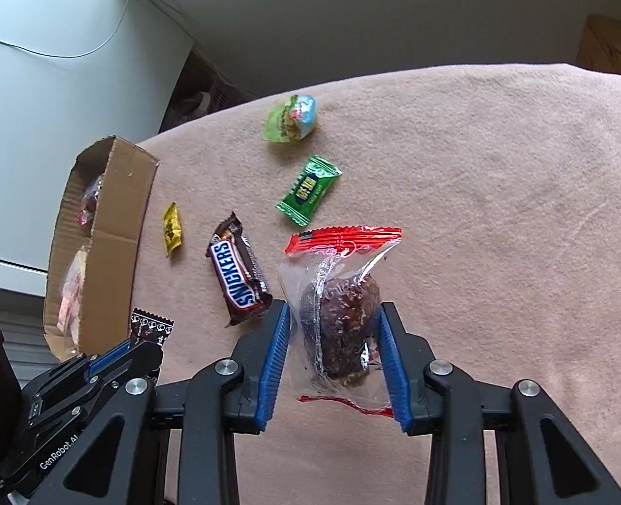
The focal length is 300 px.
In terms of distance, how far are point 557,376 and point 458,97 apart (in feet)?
0.615

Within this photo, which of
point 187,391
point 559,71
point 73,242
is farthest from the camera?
point 73,242

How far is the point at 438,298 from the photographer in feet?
0.517

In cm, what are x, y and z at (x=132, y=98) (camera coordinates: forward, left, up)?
(48.9, 37.6, 30.8)

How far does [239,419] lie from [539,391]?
0.263ft

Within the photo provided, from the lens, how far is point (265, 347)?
9.0 centimetres

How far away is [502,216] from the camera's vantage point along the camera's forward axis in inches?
5.78

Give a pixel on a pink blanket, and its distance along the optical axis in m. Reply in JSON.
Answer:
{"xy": [500, 198], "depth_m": 0.148}

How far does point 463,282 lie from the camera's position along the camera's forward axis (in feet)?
0.500

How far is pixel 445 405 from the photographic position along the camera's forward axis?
6.3 centimetres

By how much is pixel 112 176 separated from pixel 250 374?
27.0cm

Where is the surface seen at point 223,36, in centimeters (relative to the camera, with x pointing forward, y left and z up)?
(58.9, 22.5, 52.8)

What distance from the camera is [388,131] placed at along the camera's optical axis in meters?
0.187

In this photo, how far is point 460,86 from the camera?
16.7 centimetres

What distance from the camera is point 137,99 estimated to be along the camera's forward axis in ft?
1.643

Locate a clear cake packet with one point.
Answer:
(342,311)

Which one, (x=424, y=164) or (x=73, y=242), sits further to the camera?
(x=73, y=242)

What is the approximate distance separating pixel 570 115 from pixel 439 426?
0.202m

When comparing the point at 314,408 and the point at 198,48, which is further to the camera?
the point at 198,48
